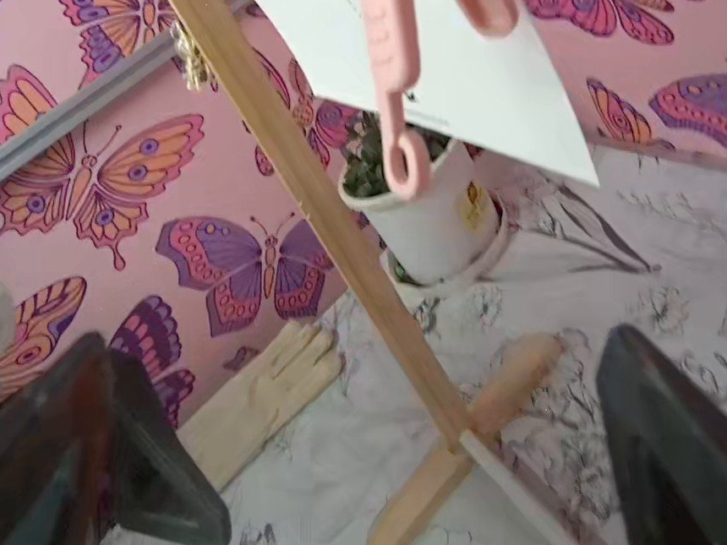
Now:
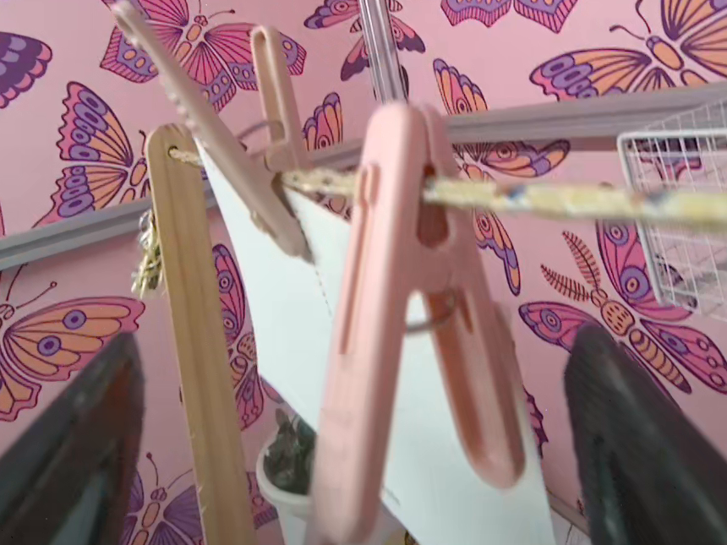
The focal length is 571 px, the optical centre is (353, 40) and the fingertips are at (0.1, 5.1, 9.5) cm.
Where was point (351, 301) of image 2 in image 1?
out of view
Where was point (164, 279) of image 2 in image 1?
[212, 71]
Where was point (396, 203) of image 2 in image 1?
out of view
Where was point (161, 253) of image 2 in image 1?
[201, 51]
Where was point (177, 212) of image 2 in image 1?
[202, 13]
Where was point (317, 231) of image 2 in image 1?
out of view
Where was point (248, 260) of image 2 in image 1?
out of view
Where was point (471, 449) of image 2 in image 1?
[479, 23]
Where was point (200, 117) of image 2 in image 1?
out of view
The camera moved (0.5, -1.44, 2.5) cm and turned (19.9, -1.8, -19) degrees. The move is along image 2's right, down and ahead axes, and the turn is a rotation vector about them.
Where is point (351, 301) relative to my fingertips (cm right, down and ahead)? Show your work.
Match in image 1: out of view, so can't triangulate
Depth: about 8.7 cm
Right of the camera: about 0.0 cm
Down from the camera: about 3.7 cm
Offset = (right, down, depth) - fingertips = (0.0, 3.7, 8.7) - (0.1, 5.1, 9.5) = (-0.1, -1.4, -0.8) cm
Between the fingers? maybe
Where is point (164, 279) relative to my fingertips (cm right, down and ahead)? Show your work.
Match in image 1: (212, 71)
Lens distortion: small, but non-square pixels can throw off triangulation
Depth: about 31.6 cm
Right of the camera: about -10.5 cm
Down from the camera: about 12.4 cm
Offset = (right, down, depth) - fingertips = (-10.5, 12.4, 31.6) - (0.1, 5.1, 9.5) = (-10.6, 7.3, 22.1) cm
Between the fingers? no
